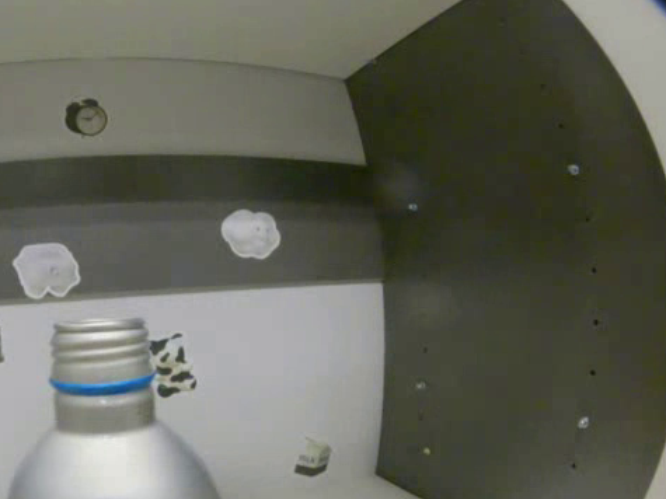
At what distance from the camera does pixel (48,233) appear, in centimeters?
Around 25.6 centimeters
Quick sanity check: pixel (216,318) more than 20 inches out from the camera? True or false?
False
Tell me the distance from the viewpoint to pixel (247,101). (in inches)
Around 14.2 inches
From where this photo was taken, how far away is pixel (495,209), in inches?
Around 11.6 inches
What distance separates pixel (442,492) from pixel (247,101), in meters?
Around 0.384 meters
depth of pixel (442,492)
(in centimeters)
Around 30.3 centimeters
